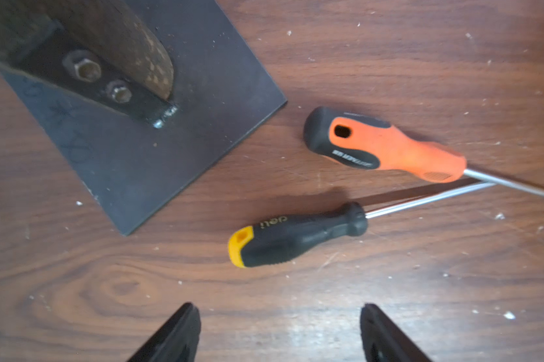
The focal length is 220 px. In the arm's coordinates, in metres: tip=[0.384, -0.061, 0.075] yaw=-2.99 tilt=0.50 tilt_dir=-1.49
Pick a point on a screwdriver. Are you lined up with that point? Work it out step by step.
Screwdriver: at (358, 140)
Going straight down, the gripper lands at: (274, 262)
Error right in the image: about 0.048 m
Error up in the image: about 0.074 m
Image right, in the arm's axes = (cos(yaw), sin(yaw)) = (cos(-2.99), sin(-2.99)) = (-0.989, -0.151)
Image up, in the arm's axes = (-sin(yaw), cos(yaw)) = (0.151, -0.989)
Move = error right * image right + error up * image up = 0.048 * (-0.989, -0.151) + 0.074 * (0.151, -0.989) = (-0.036, -0.080) m
Target = tip + move = (0.384, -0.061) + (-0.036, -0.080) = (0.348, -0.141) m
Length of the move = sqrt((-0.036)^2 + (-0.080)^2) = 0.088 m
Lined up (within 0.02 m)? 0.088 >= 0.02, so no
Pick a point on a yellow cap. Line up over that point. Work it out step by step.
Yellow cap: at (242, 236)
Going straight down, the gripper lands at: (274, 262)
Error right in the image: about -0.019 m
Error up in the image: about 0.021 m
Image right, in the arm's axes = (cos(yaw), sin(yaw)) = (cos(-2.99), sin(-2.99)) = (-0.989, -0.151)
Image up, in the arm's axes = (-sin(yaw), cos(yaw)) = (0.151, -0.989)
Move = error right * image right + error up * image up = -0.019 * (-0.989, -0.151) + 0.021 * (0.151, -0.989) = (0.022, -0.018) m
Target = tip + move = (0.384, -0.061) + (0.022, -0.018) = (0.406, -0.079) m
Length of the move = sqrt(0.022^2 + (-0.018)^2) = 0.028 m
Already lined up (within 0.02 m)? 0.028 >= 0.02, so no
